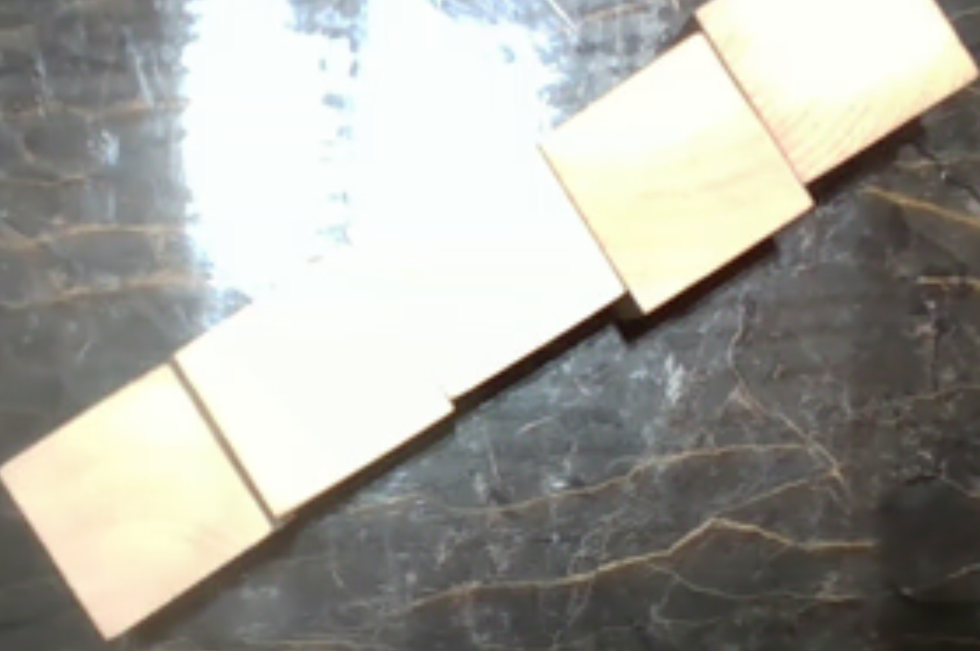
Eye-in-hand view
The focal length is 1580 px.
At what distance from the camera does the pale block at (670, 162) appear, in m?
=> 0.373
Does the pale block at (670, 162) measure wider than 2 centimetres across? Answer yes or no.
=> Yes.
